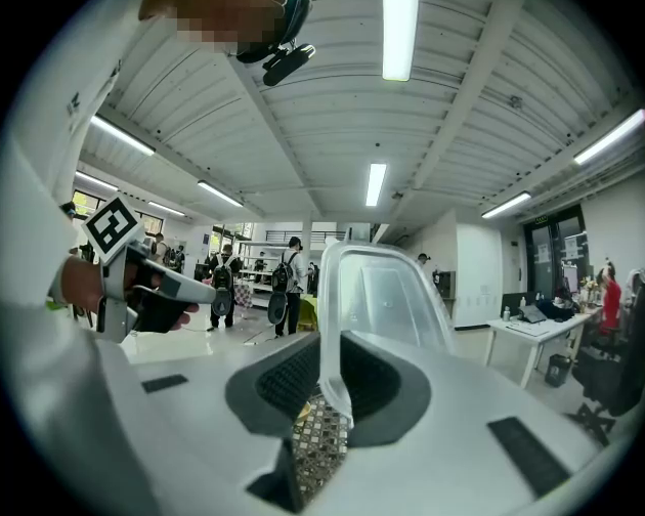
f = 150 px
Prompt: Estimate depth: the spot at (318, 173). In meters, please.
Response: 2.59 m

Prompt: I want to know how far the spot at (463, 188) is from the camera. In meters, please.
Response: 2.20 m

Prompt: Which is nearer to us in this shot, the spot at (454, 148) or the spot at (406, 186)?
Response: the spot at (454, 148)

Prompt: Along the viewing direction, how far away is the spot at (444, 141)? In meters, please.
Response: 1.26 m

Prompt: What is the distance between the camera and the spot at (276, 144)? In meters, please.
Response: 1.76 m

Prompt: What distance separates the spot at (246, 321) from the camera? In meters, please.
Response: 2.95 m

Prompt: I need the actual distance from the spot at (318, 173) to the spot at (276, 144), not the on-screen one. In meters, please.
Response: 1.00 m

